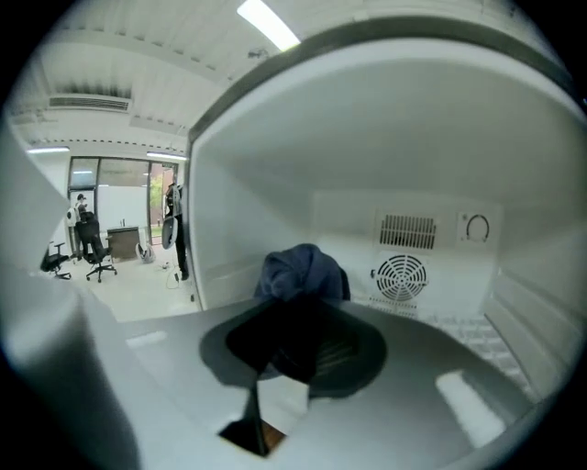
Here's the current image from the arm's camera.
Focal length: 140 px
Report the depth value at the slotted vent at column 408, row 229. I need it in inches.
7.0 inches
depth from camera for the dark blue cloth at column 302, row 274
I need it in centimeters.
10.5 centimeters
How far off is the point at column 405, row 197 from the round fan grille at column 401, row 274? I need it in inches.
4.7 inches
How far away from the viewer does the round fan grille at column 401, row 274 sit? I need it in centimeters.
17.7 centimeters
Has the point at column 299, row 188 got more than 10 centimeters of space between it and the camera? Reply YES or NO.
YES
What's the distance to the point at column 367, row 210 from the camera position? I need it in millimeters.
209 millimeters
